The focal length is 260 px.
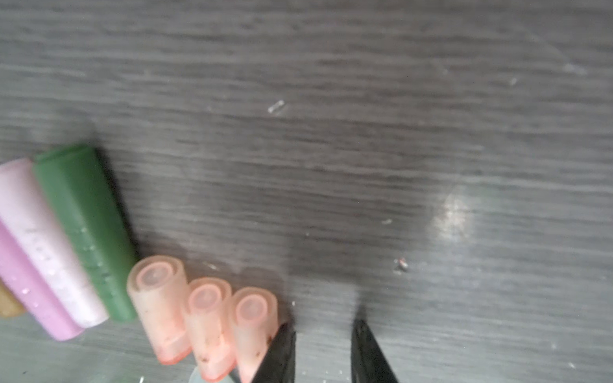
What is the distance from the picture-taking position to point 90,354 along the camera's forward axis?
0.140m

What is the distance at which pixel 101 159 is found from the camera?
0.076 m

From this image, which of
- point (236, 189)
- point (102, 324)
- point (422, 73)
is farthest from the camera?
point (102, 324)

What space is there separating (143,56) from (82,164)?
30 mm

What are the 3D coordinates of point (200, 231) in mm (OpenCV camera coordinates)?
(-33, 11, 84)

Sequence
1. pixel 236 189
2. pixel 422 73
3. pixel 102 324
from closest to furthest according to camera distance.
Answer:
1. pixel 422 73
2. pixel 236 189
3. pixel 102 324

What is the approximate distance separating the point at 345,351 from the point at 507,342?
56 mm

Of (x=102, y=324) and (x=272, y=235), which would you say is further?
(x=102, y=324)

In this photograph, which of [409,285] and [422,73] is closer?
[422,73]

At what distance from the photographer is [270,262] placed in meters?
0.085

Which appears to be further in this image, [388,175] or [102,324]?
[102,324]

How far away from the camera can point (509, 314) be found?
0.258ft

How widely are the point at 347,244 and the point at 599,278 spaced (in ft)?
0.223

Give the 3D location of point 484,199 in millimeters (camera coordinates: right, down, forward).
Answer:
(43, 2, 62)

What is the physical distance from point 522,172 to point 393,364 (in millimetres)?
82

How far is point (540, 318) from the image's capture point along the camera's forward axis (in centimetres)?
7.7

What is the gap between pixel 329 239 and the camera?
76 millimetres

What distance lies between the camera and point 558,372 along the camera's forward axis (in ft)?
0.289

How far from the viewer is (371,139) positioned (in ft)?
0.196

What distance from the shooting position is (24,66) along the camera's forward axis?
66 millimetres

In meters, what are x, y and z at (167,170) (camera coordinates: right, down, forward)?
(-0.038, -0.005, 0.074)

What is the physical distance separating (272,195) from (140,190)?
0.040 meters

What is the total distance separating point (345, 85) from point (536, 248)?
6.3 cm
